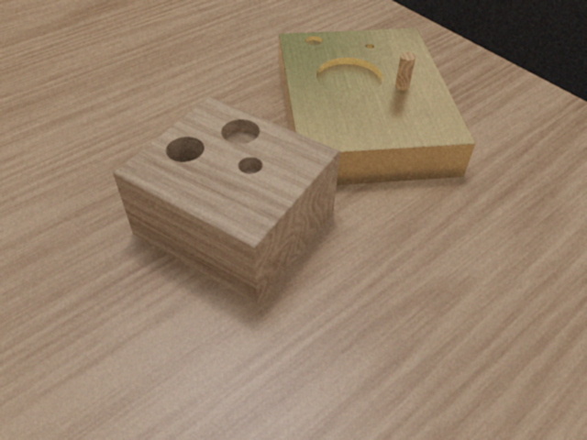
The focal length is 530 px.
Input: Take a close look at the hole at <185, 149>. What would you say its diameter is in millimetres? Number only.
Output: 22
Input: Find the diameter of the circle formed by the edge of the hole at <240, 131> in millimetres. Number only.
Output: 23
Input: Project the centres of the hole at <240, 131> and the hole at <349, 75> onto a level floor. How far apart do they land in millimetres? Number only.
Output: 119
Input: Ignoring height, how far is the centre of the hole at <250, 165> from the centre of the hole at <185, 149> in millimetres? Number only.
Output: 40
